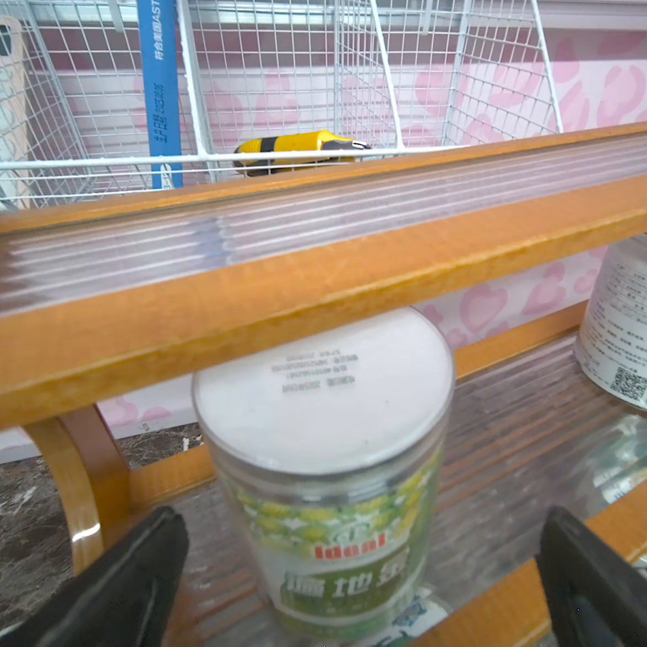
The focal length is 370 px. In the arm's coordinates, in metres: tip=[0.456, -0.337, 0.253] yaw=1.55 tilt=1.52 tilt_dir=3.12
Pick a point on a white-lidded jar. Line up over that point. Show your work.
White-lidded jar: at (321, 416)
Spot straight below the gripper: (359, 524)
Error right in the picture ≈ -0.009 m
Error up in the picture ≈ 0.017 m
Picture right, in the arm's axes = (cos(yaw), sin(yaw)) = (cos(1.55), sin(1.55)) = (0.021, 1.000)
Picture up, in the arm's axes = (-sin(yaw), cos(yaw)) = (-1.000, 0.021)
Move = error right * picture right + error up * picture up = -0.009 * (0.021, 1.000) + 0.017 * (-1.000, 0.021) = (-0.017, -0.009) m
Goal = tip + move = (0.456, -0.337) + (-0.017, -0.009) = (0.439, -0.346) m
Distance to move = sqrt((-0.017)^2 + (-0.009)^2) = 0.019 m
Lined up to begin with (within 0.02 m)? 0.019 < 0.02, so yes
